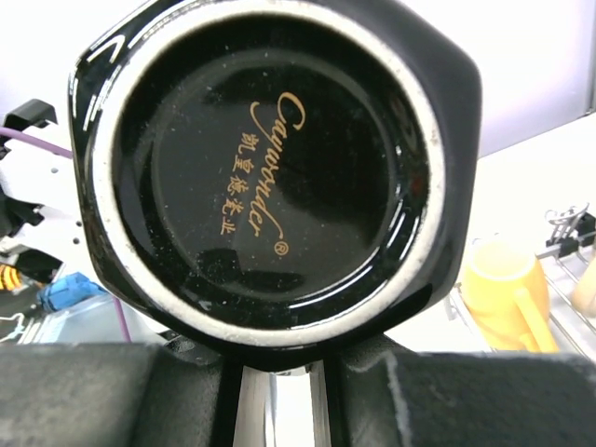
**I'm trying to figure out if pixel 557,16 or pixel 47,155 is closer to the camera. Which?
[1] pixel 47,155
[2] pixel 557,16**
1

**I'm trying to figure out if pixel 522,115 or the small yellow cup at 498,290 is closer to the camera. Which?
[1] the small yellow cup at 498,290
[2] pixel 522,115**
1

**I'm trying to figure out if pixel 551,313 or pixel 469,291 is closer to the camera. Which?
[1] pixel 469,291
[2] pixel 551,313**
1

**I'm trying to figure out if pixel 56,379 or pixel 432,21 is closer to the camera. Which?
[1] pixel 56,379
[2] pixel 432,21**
1

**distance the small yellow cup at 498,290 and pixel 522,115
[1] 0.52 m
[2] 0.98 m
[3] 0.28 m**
1

